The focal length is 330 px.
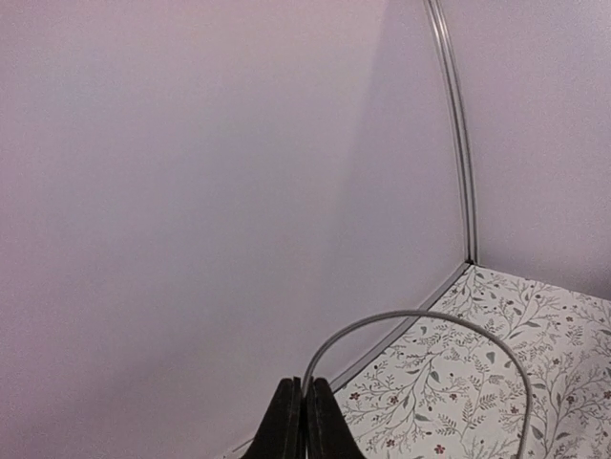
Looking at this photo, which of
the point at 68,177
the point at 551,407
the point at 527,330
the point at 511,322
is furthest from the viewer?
the point at 511,322

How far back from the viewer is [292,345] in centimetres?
53.7

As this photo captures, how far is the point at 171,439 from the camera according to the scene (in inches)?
16.74

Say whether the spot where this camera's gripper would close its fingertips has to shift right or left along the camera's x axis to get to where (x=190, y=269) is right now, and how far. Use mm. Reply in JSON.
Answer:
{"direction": "left", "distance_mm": 151}

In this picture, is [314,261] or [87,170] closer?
[87,170]

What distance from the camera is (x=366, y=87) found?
1.786 feet

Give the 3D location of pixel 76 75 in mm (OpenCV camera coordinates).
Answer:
(-266, -177, 293)

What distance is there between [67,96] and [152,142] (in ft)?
0.411

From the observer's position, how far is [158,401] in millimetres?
408

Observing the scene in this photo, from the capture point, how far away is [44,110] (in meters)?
0.279

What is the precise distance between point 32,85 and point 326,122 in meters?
0.426

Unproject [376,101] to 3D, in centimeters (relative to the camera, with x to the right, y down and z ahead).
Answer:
(13.7, -22.8, 56.5)

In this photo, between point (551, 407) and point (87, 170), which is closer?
point (87, 170)

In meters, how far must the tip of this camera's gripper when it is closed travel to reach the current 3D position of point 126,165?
0.355

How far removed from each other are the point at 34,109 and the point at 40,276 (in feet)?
0.649

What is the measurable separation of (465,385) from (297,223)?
416 mm

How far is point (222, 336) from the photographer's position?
45.9 cm

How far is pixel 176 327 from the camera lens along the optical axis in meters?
0.414

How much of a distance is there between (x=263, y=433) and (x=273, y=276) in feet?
1.421

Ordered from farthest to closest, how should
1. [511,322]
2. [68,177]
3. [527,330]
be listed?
[511,322]
[527,330]
[68,177]

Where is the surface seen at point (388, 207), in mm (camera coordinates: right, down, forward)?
(167, -33, 621)

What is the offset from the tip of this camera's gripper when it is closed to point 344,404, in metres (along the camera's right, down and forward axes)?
(0.076, 0.276, 0.440)

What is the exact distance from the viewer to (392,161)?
61.0 cm

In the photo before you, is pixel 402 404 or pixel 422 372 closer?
pixel 402 404

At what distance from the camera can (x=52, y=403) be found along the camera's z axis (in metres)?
0.312

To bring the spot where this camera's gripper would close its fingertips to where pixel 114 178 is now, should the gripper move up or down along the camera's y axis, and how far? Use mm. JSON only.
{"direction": "up", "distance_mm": 108}

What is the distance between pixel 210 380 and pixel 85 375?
0.193 m
